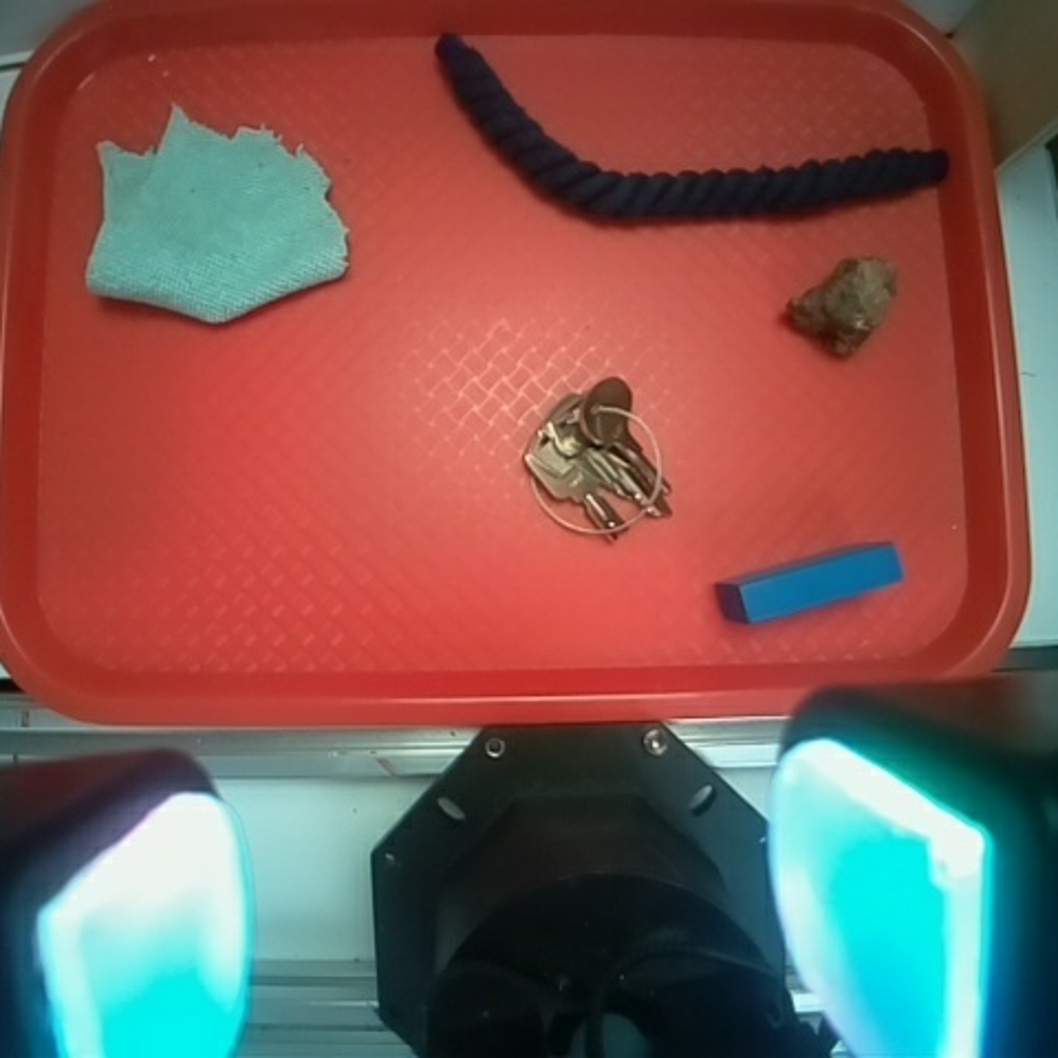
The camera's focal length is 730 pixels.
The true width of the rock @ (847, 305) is 1.5 inches.
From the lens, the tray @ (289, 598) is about 11.2 inches away.
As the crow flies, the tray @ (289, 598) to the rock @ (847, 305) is 9.6 inches.
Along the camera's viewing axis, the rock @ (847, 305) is 10.7 inches out.
